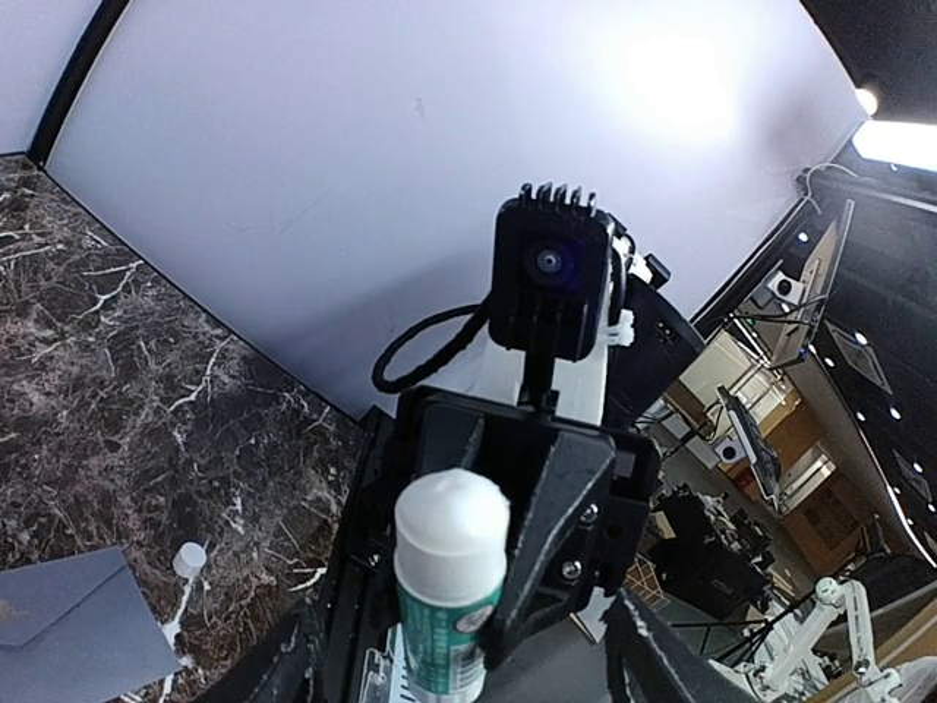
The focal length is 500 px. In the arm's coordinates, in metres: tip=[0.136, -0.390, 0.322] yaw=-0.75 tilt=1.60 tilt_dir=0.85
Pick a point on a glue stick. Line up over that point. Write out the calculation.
Glue stick: pixel (450, 513)
Where the gripper would land: (468, 620)
Error right in the picture ≈ -0.019 m
Error up in the picture ≈ 0.004 m
Picture right, in the arm's axes = (cos(yaw), sin(yaw)) = (cos(-0.75), sin(-0.75)) = (0.732, -0.682)
Picture up, in the arm's axes = (-sin(yaw), cos(yaw)) = (0.682, 0.732)
Move = error right × picture right + error up × picture up = -0.019 × (0.732, -0.682) + 0.004 × (0.682, 0.732) = (-0.011, 0.016) m
Goal = tip + move = (0.136, -0.390) + (-0.011, 0.016) = (0.125, -0.374) m
Distance to move = √((-0.011)² + 0.016²) = 0.019 m
Lined up before moving (within 0.02 m)? 0.019 < 0.02, so yes
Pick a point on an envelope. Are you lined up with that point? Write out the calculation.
Envelope: pixel (82, 640)
Where the gripper would land: (468, 620)
Error right in the picture ≈ -0.081 m
Error up in the picture ≈ 0.081 m (measured parallel to the ground, though from here the point appears below the landing spot)
Picture right, in the arm's axes = (cos(yaw), sin(yaw)) = (cos(-0.75), sin(-0.75)) = (0.732, -0.682)
Picture up, in the arm's axes = (-sin(yaw), cos(yaw)) = (0.682, 0.732)
Move = error right × picture right + error up × picture up = -0.081 × (0.732, -0.682) + 0.081 × (0.682, 0.732) = (-0.004, 0.115) m
Goal = tip + move = (0.136, -0.390) + (-0.004, 0.115) = (0.132, -0.275) m
Distance to move = √((-0.004)² + 0.115²) = 0.115 m
Lined up (within 0.02 m)? 0.115 ≥ 0.02, so no
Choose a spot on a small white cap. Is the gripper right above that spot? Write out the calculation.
Small white cap: pixel (191, 557)
Where the gripper would land: (468, 620)
Error right in the picture ≈ -0.043 m
Error up in the picture ≈ 0.190 m
Picture right, in the arm's axes = (cos(yaw), sin(yaw)) = (cos(-0.75), sin(-0.75)) = (0.732, -0.682)
Picture up, in the arm's axes = (-sin(yaw), cos(yaw)) = (0.682, 0.732)
Move = error right × picture right + error up × picture up = -0.043 × (0.732, -0.682) + 0.190 × (0.682, 0.732) = (0.098, 0.168) m
Goal = tip + move = (0.136, -0.390) + (0.098, 0.168) = (0.234, -0.222) m
Distance to move = √(0.098² + 0.168²) = 0.194 m
Lined up (within 0.02 m)? 0.194 ≥ 0.02, so no
